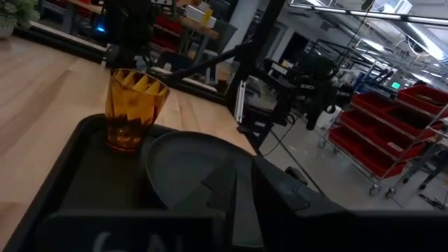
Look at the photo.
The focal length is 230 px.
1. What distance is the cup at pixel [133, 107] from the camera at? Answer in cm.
Looks like 33.4 centimeters.
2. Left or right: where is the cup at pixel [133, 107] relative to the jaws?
The cup at pixel [133, 107]? left.
